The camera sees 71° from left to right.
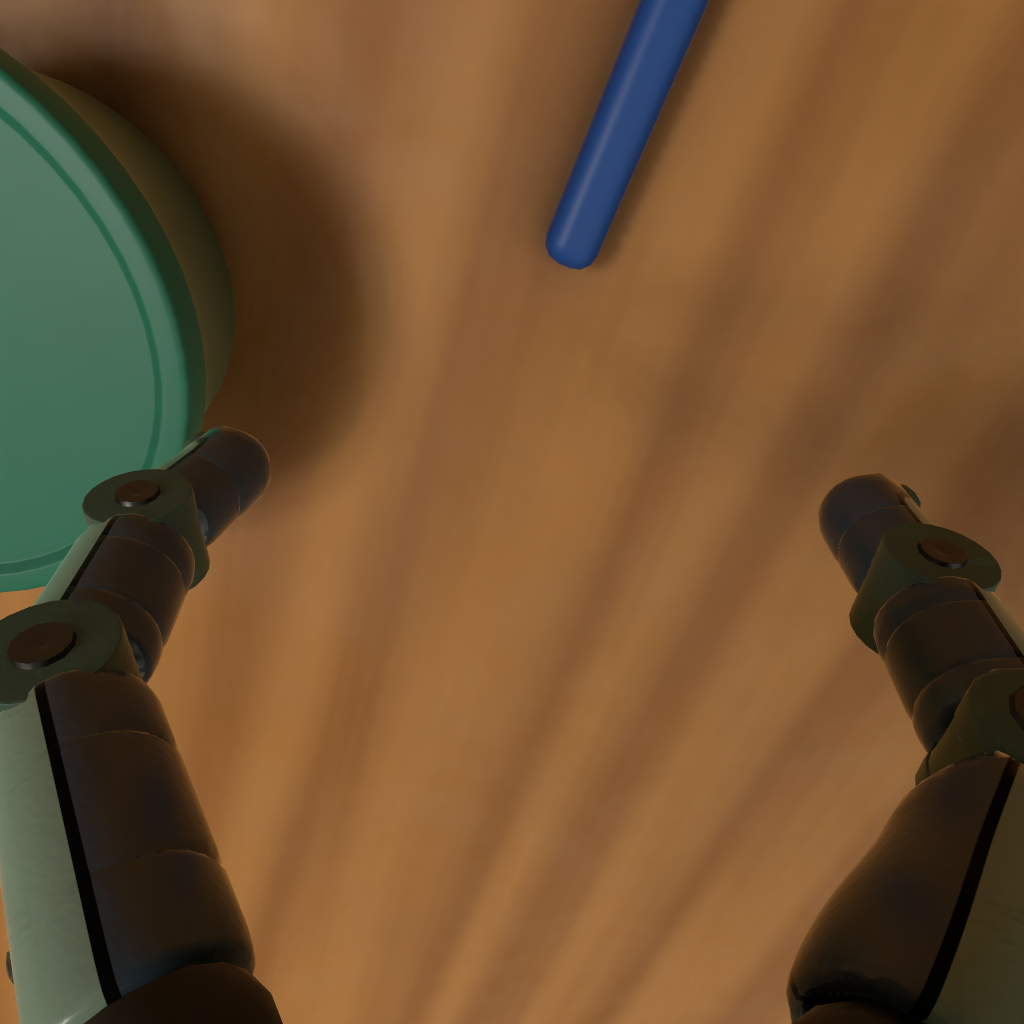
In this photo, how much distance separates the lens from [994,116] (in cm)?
16.0

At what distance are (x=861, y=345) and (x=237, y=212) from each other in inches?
6.29

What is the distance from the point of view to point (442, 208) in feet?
0.562

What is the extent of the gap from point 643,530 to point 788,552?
0.146 feet

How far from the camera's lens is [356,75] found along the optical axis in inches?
6.25

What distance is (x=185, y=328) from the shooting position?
0.438ft

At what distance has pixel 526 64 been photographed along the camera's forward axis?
15.7cm

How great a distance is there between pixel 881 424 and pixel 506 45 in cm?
13.4

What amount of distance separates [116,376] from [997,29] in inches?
7.72

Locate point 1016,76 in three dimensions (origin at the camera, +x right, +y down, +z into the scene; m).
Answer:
(0.111, -0.096, 0.157)

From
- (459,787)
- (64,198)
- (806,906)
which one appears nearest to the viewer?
(64,198)

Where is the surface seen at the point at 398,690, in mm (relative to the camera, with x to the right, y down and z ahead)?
(-39, 61, 243)

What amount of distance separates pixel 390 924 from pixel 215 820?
89mm

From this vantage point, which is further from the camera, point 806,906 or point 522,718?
point 806,906

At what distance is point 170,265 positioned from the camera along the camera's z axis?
13.0 cm

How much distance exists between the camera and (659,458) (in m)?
0.201

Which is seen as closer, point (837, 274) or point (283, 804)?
point (837, 274)

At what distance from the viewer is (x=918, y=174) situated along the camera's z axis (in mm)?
166

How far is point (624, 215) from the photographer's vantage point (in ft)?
0.562

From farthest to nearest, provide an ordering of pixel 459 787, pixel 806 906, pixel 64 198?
pixel 806 906, pixel 459 787, pixel 64 198

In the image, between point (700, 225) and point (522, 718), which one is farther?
point (522, 718)

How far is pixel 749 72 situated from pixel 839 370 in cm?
7.5

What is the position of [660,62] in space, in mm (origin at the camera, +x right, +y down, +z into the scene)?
(30, -92, 146)
